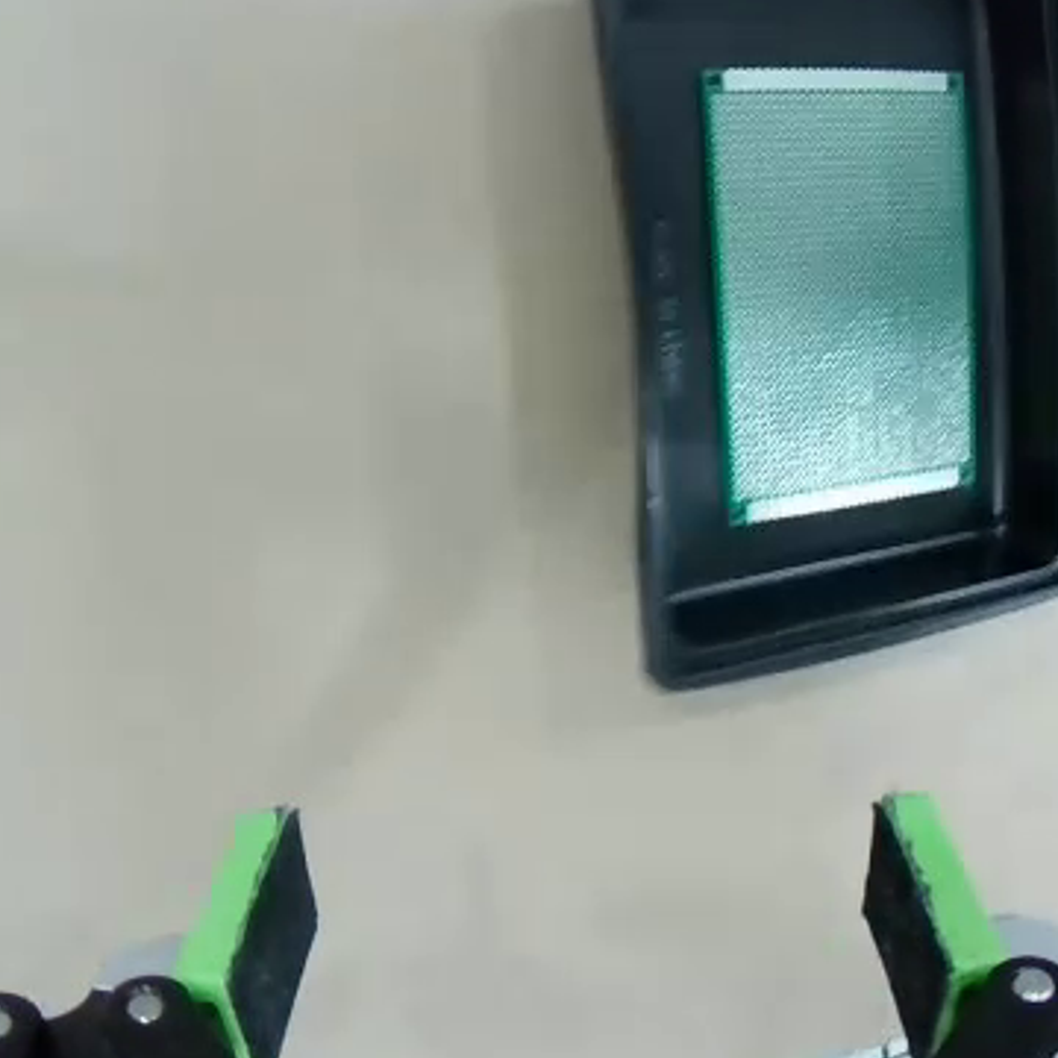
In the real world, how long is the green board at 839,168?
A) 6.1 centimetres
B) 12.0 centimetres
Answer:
B
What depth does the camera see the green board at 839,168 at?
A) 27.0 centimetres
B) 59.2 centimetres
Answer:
A
